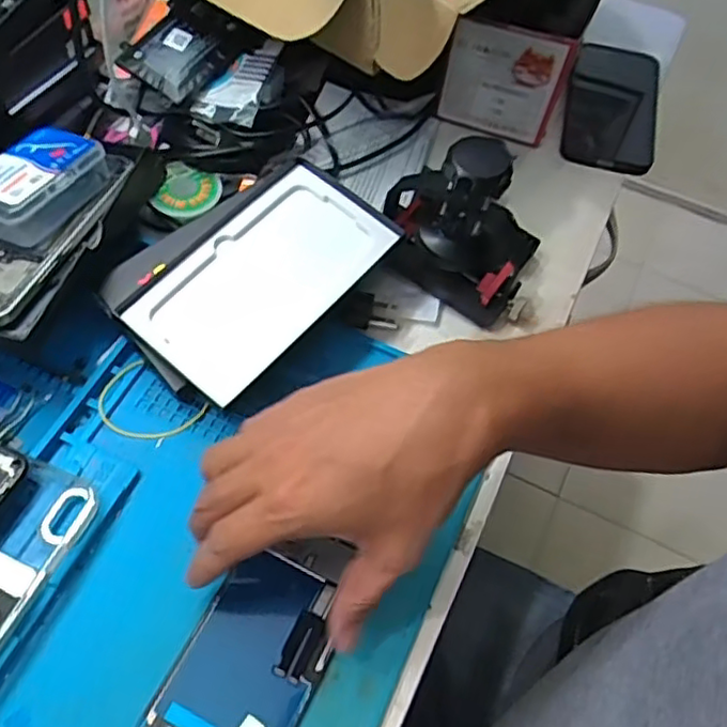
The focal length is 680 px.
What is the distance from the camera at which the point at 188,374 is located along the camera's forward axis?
409 mm

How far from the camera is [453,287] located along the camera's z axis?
48.3 cm

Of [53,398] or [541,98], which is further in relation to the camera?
[541,98]

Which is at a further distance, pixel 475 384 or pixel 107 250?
pixel 107 250

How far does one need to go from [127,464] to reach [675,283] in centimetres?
144.5

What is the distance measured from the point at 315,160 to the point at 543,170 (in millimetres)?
189

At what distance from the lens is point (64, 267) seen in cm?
41.3

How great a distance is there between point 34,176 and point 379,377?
255mm

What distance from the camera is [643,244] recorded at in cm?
150.7

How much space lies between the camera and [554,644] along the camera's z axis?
552 millimetres

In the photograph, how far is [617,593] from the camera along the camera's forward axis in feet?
1.845

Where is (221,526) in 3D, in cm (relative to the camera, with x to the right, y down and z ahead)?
(-6.8, 7.8, 32.0)

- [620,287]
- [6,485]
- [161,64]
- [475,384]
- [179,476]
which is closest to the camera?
[475,384]

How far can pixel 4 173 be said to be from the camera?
0.416m

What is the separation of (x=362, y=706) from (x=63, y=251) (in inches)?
12.46

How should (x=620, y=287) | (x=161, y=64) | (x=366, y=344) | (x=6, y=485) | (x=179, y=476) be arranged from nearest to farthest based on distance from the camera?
(x=6, y=485) → (x=179, y=476) → (x=366, y=344) → (x=161, y=64) → (x=620, y=287)

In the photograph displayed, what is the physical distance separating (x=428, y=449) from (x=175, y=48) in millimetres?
408

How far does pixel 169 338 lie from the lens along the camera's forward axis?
1.377 feet

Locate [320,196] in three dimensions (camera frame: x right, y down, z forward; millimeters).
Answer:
(-31, -116, 483)

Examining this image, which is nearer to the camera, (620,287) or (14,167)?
(14,167)

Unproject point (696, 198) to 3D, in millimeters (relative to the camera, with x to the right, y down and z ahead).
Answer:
(714, -353, 1540)

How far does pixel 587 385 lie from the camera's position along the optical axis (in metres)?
0.337

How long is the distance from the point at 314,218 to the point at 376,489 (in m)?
0.239
